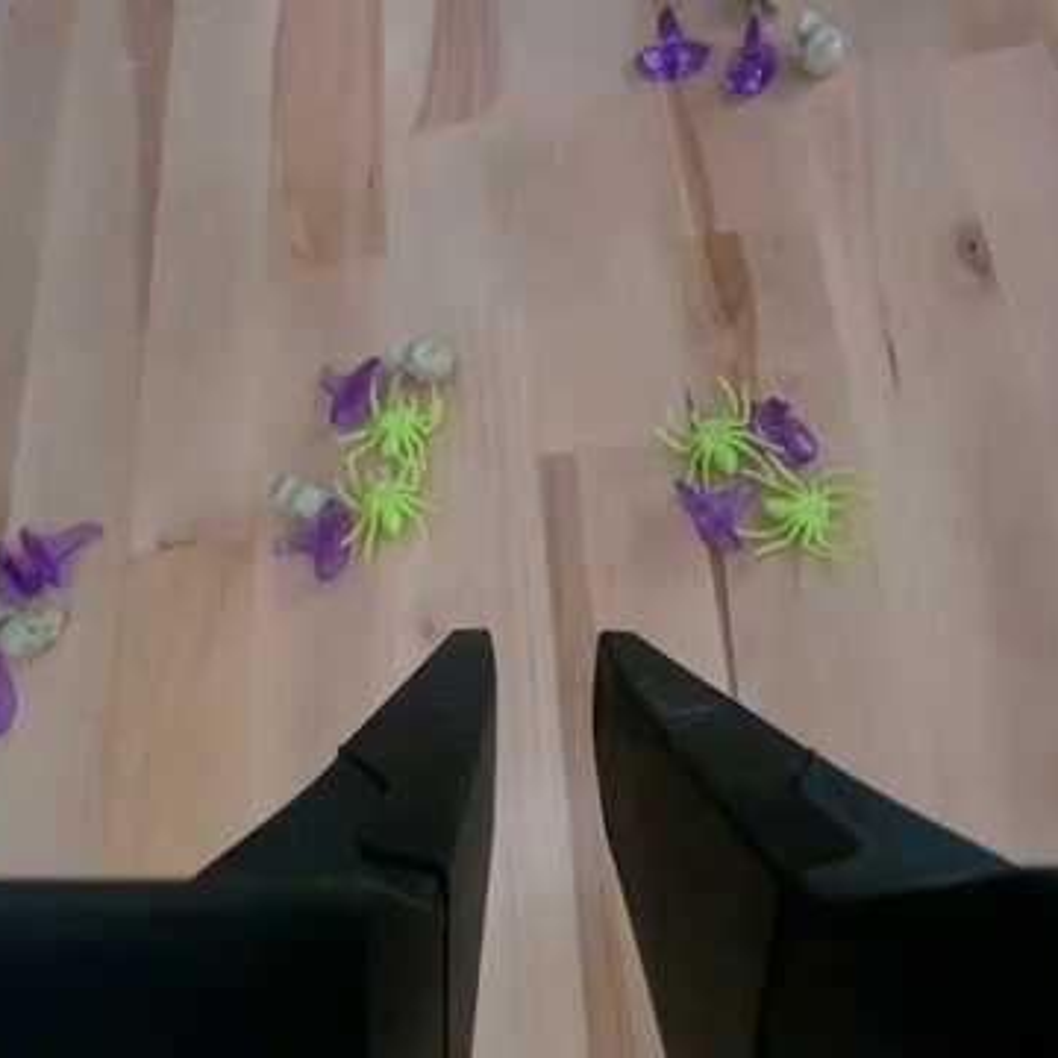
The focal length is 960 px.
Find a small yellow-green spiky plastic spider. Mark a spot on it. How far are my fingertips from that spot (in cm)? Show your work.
Where the fingertips would meet: pixel (567, 688), depth ≈ 10.9 cm
Small yellow-green spiky plastic spider: pixel (718, 442), depth ≈ 25.9 cm
Ahead = object depth - fingertip depth = 25.9 - 10.9 = 15.0 cm
Right of the fingertips ≈ 5.6 cm
Down from the fingertips ≈ -4.1 cm
Distance = √(ahead² + right² + down²) = √(15.0² + 5.6² + (-4.1)²) = 16.5 cm
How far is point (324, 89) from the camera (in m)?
0.345
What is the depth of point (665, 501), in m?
0.260
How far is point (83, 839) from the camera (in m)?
0.266
